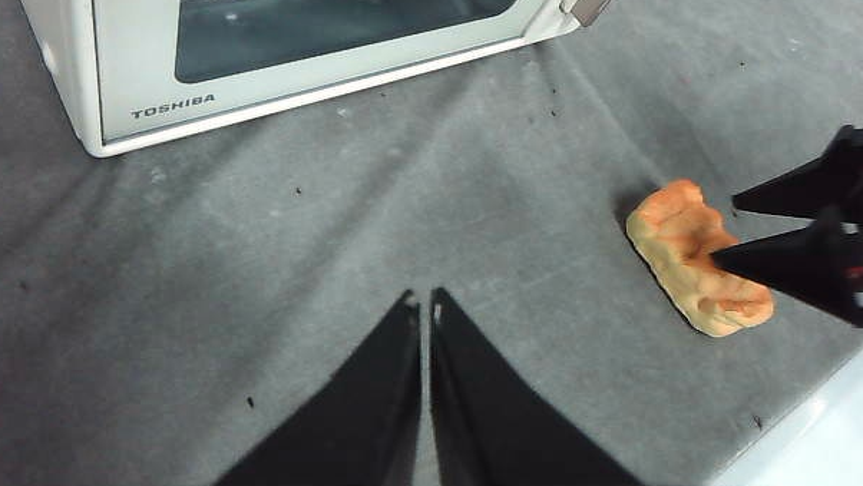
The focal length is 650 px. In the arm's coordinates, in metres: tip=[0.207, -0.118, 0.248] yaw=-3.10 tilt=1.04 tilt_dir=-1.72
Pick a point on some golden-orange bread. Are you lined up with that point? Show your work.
Golden-orange bread: at (675, 230)
Where the gripper would land, going straight down: below the picture
Offset right in the picture ≈ 0.234 m
Offset up in the picture ≈ 0.163 m
Picture right, in the arm's axes = (cos(yaw), sin(yaw)) = (cos(-3.10), sin(-3.10)) = (-0.999, -0.042)
Picture up, in the arm's axes = (-sin(yaw), cos(yaw)) = (0.042, -0.999)
Move = offset right × picture right + offset up × picture up = 0.234 × (-0.999, -0.042) + 0.163 × (0.042, -0.999) = (-0.227, -0.173) m
New position = tip + move = (0.207, -0.118) + (-0.227, -0.173) = (-0.020, -0.291) m
Length of the move = √((-0.227)² + (-0.173)²) = 0.285 m
Lined up (within 0.02 m)? 0.285 ≥ 0.02, so no
